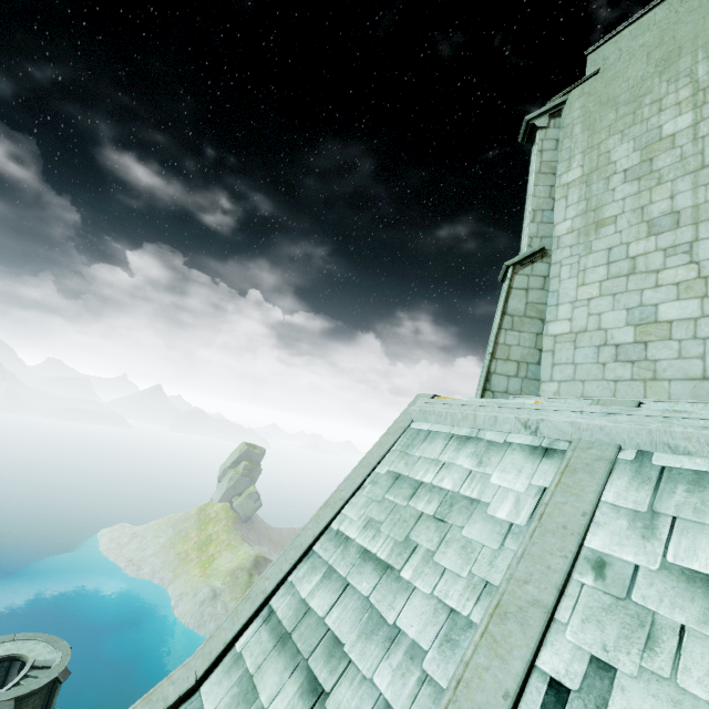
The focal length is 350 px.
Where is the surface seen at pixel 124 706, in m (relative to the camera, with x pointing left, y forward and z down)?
(29.36, 45.28, 44.93)

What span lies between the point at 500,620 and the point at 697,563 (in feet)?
6.14

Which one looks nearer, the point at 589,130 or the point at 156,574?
the point at 589,130

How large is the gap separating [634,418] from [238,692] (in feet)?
21.3

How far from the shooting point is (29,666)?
78.1 feet

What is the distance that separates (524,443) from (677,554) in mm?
2247

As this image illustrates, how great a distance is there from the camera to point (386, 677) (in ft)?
12.9

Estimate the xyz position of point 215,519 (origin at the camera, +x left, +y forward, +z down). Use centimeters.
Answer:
(3049, 7775, 3608)

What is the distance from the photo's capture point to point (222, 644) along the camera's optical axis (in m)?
5.58

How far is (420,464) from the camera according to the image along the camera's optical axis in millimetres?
6523

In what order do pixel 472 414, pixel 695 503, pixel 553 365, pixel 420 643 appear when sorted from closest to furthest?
1. pixel 695 503
2. pixel 420 643
3. pixel 472 414
4. pixel 553 365

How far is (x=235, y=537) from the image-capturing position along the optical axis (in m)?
74.4

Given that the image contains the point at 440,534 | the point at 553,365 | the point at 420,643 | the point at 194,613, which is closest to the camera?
the point at 420,643

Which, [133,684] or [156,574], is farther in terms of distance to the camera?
[156,574]

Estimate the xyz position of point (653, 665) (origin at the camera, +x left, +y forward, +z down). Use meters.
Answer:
(-2.40, 2.86, 2.50)

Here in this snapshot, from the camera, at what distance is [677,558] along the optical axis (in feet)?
10.9

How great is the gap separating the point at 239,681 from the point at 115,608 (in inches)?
3090

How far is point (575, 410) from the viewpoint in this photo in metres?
5.29

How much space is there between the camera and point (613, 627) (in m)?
3.19

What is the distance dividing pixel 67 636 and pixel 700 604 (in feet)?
270

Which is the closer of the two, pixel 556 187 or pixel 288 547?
pixel 288 547

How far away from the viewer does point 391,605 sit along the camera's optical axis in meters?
4.59

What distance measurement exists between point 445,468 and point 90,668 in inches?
2849
